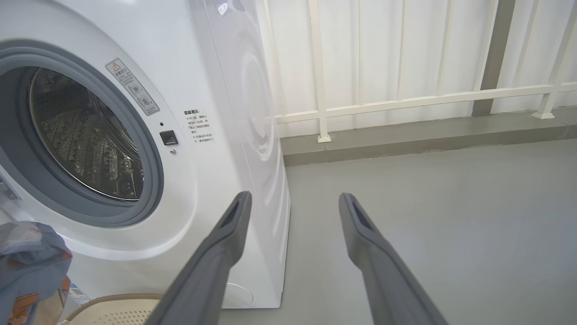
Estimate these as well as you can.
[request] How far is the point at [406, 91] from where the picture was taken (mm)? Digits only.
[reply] 1072
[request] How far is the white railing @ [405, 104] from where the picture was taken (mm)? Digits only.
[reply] 1050
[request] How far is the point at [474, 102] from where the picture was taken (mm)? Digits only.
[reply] 1125
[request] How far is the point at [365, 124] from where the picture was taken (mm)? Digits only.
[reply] 1224
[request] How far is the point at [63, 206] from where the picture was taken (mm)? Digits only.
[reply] 410
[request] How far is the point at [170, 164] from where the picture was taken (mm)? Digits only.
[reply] 350
